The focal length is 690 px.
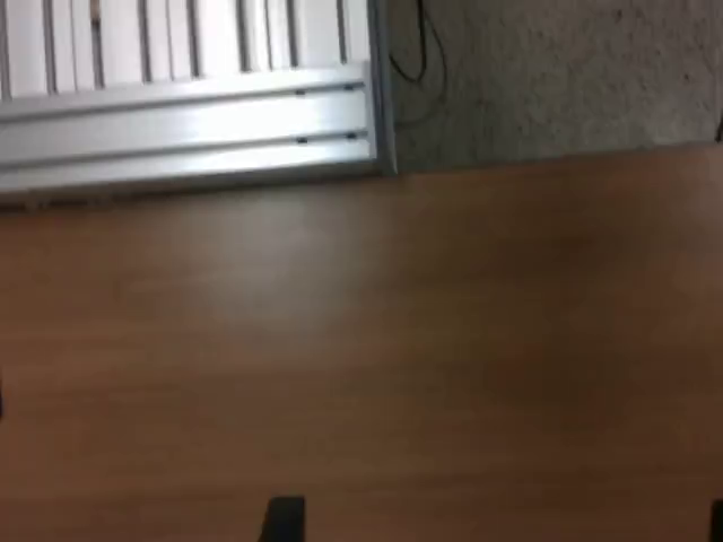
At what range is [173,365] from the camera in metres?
0.480

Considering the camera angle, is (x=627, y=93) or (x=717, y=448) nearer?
(x=717, y=448)

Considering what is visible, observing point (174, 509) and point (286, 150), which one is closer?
point (286, 150)

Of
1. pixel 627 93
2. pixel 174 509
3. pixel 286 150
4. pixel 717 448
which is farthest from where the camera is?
pixel 627 93

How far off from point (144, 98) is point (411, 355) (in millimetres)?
234

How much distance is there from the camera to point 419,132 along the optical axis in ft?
3.999

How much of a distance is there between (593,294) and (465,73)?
2.748 ft

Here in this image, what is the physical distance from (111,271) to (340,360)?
0.172 meters

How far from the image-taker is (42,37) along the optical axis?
1.404 feet

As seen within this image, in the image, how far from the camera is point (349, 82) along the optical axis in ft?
1.337

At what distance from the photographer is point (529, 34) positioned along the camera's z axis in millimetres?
1205

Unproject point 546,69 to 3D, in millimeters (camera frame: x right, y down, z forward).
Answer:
(321, -352, 1202)

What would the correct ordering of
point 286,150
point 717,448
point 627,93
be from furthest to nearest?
point 627,93
point 717,448
point 286,150

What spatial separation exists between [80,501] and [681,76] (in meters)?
1.133

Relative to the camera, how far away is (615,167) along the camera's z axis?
0.457 meters

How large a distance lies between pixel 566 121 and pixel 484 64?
0.173 m

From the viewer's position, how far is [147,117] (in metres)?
0.417

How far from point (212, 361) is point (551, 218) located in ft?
0.819

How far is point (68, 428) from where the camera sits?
0.485m

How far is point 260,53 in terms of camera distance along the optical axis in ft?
1.370

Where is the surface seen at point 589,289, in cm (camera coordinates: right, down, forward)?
(15.1, 1.1, 45.7)

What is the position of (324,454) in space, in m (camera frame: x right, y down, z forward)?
(-0.024, 0.123, 0.470)

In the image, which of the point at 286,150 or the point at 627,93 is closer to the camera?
the point at 286,150
